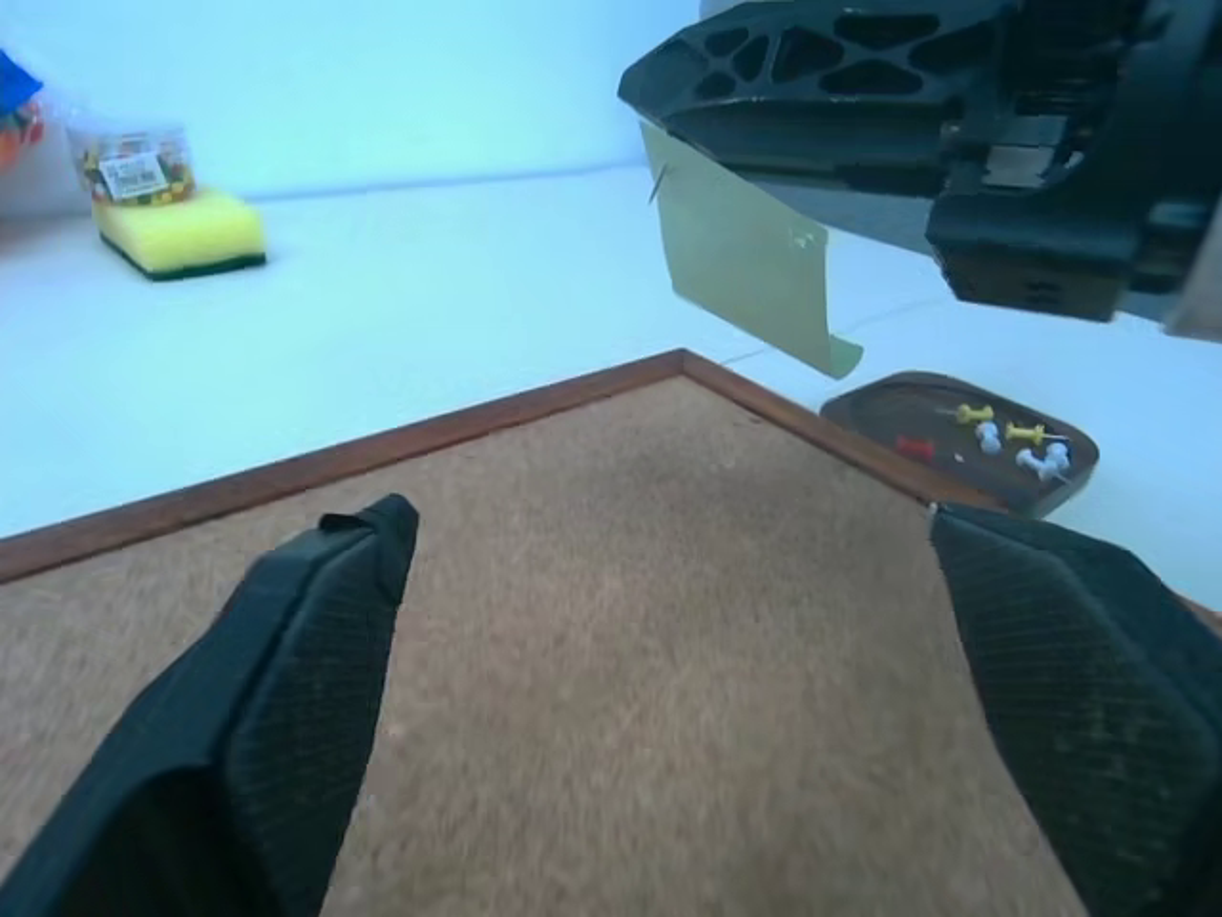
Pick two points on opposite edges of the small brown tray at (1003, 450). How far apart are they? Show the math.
Physical size ~ 9.1 cm
Edge pixels: (871, 384), (1079, 488)
Size in pixels = sqrt((1079 - 871)**2 + (488 - 384)**2) = 233 px
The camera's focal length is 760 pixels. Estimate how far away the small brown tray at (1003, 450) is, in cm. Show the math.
Distance from the camera = focal length * physical size / size in pixels = 760 * 9.1 / 233 = 29.7 cm
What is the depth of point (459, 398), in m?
0.305
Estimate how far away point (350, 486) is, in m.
0.234
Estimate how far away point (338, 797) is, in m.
0.077
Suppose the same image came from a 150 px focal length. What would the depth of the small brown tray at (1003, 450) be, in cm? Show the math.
Distance from the camera = focal length * physical size / size in pixels = 150 * 9.1 / 233 = 5.9 cm
